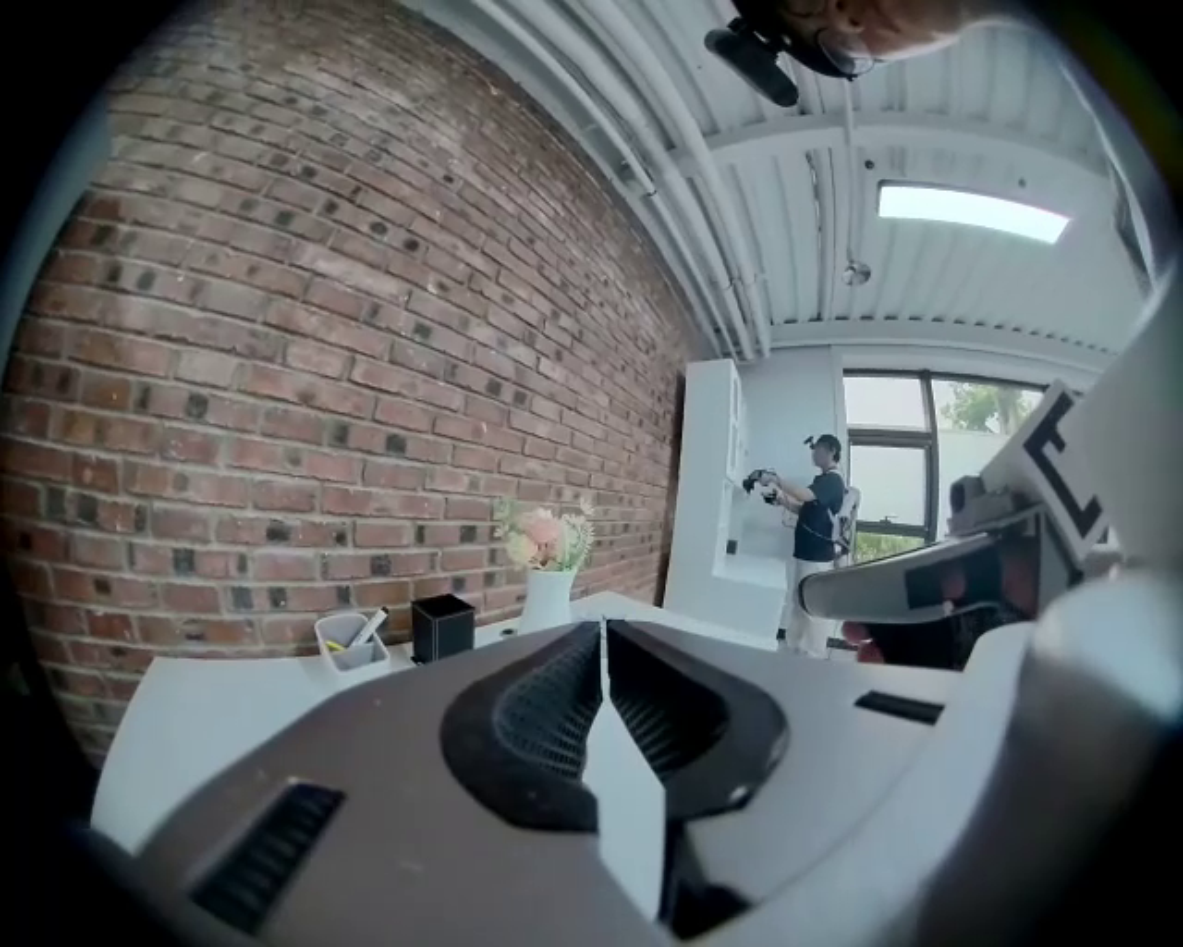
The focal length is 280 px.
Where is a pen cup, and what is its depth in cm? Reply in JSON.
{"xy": [352, 622], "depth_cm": 36.9}
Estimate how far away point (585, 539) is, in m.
0.410
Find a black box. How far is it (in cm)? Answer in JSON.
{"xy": [446, 620], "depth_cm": 41.4}
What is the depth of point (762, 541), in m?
2.140
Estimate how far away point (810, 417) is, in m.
2.085
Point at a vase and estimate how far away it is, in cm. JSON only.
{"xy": [548, 590], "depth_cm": 38.1}
